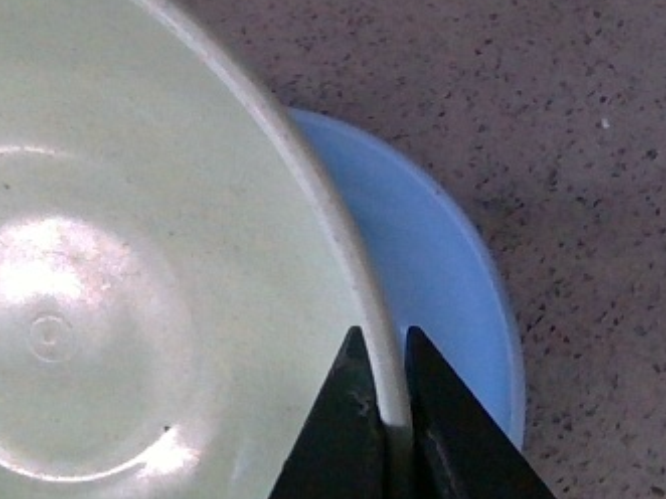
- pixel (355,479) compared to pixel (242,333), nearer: pixel (355,479)
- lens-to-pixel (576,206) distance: 23.5 centimetres
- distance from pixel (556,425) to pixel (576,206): 6.2 centimetres
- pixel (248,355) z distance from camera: 13.2 centimetres
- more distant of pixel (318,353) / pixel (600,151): pixel (600,151)
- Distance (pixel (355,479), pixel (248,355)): 5.8 centimetres
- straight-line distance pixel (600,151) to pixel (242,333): 14.7 centimetres
